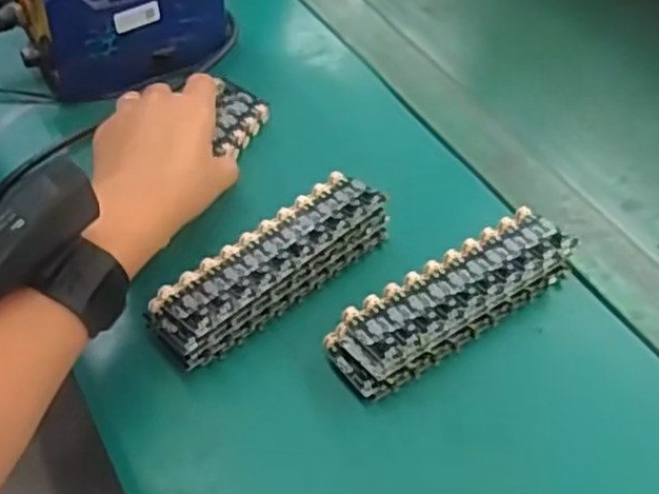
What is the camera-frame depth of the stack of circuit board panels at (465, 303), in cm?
45.4
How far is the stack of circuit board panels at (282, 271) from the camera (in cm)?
46.8
